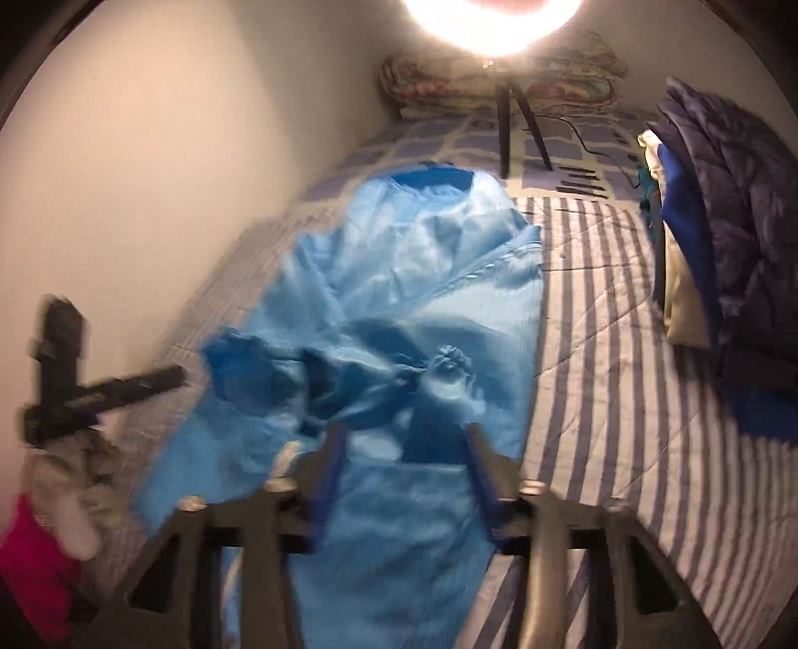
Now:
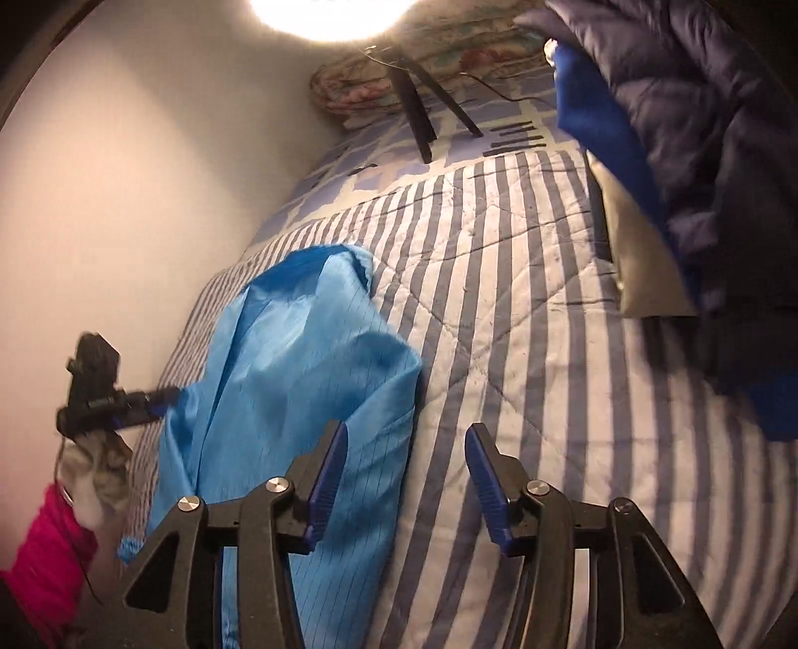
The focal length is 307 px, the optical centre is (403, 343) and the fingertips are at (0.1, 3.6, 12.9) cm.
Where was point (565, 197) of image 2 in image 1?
[628, 250]
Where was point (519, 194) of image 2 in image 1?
[596, 236]
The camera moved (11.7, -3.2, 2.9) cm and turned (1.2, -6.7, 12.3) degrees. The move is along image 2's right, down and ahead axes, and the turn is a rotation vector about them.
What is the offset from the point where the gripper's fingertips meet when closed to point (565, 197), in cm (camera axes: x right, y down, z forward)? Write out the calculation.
In image 1: (628, 250)
Lens distortion: too large to triangulate
Depth ≈ 19.9 cm
Right of the camera ≈ 12.9 cm
Down from the camera ≈ -11.5 cm
From the fingertips = (right, down, depth) - fingertips = (12.9, -11.5, 19.9) - (0.1, 3.6, 12.9) = (12.8, -15.1, 7.0) cm
Between the fingers? no
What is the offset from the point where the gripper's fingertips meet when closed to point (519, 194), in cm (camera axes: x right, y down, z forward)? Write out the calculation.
In image 1: (596, 236)
Lens distortion: too large to triangulate
Depth ≈ 22.6 cm
Right of the camera ≈ 9.9 cm
Down from the camera ≈ -12.7 cm
From the fingertips = (right, down, depth) - fingertips = (9.9, -12.7, 22.6) - (0.1, 3.6, 12.9) = (9.8, -16.3, 9.7) cm
Between the fingers? no
